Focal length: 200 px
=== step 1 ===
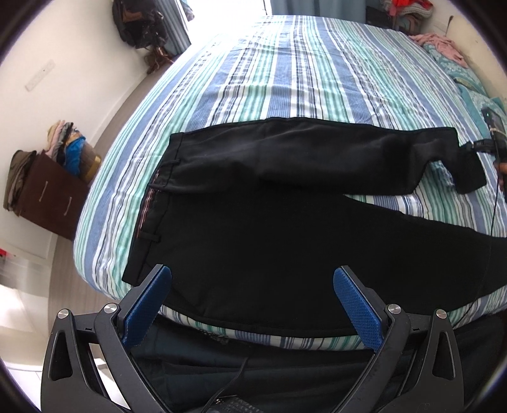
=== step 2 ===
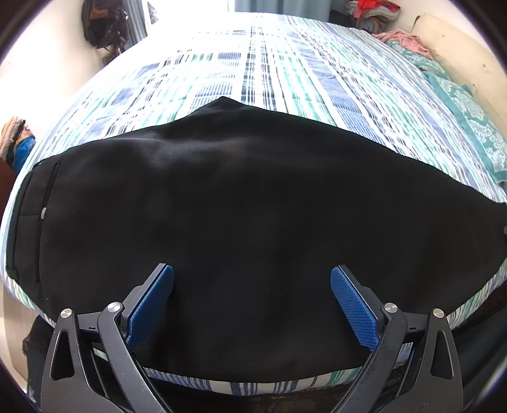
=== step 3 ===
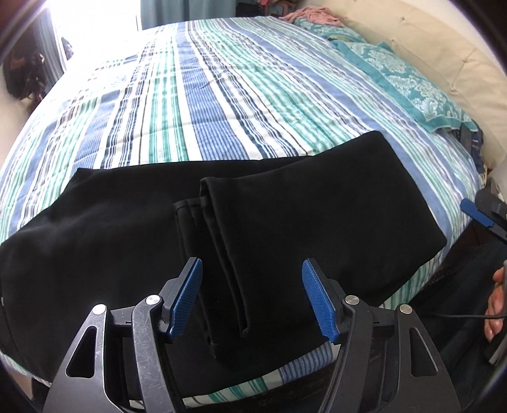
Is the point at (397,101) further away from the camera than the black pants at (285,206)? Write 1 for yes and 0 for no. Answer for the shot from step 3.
1
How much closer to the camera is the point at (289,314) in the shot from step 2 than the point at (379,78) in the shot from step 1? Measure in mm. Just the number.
340
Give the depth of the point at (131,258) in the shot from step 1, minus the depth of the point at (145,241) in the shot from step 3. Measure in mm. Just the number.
146
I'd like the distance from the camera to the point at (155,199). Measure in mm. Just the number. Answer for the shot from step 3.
170
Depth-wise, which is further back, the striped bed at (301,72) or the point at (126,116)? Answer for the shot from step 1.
point at (126,116)
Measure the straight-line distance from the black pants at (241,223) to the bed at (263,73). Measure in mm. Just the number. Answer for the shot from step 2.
301
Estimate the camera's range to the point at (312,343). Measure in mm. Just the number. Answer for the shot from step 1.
222
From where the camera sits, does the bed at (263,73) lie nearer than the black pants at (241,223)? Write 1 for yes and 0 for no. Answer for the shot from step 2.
0
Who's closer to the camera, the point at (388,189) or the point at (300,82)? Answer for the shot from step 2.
point at (388,189)
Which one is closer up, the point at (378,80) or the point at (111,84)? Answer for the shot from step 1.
point at (378,80)
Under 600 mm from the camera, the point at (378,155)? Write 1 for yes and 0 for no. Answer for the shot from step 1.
1
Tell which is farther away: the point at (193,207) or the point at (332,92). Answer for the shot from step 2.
point at (332,92)
